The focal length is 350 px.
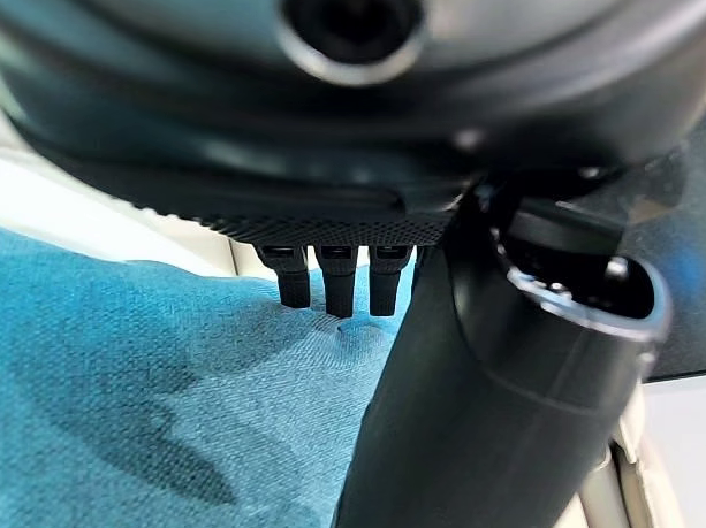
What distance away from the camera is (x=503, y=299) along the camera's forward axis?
6.3 cm

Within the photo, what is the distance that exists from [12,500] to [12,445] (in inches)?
0.53

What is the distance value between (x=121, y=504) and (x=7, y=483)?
1.42 inches

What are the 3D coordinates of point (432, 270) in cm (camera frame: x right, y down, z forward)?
(1.7, 0.2, 7.5)

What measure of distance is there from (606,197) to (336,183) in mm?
51

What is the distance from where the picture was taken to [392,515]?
0.274 feet

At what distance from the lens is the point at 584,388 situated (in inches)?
2.44

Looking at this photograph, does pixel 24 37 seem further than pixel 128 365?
No

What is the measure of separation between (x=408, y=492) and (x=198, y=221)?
82 mm

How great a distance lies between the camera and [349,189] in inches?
2.69

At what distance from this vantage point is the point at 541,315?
0.059m

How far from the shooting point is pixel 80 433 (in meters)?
0.097

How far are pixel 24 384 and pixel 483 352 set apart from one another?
5.35 inches

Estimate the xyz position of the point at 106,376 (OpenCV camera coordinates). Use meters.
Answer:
(-0.076, 0.035, 0.111)

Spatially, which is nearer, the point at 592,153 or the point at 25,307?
the point at 592,153

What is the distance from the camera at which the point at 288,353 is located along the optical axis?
126 mm

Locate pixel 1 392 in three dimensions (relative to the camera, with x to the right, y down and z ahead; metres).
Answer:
(-0.110, 0.041, 0.114)

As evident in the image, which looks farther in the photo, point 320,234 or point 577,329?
point 320,234

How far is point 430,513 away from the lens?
0.082 m

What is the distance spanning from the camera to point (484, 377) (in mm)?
67

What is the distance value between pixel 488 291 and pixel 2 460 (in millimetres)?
145
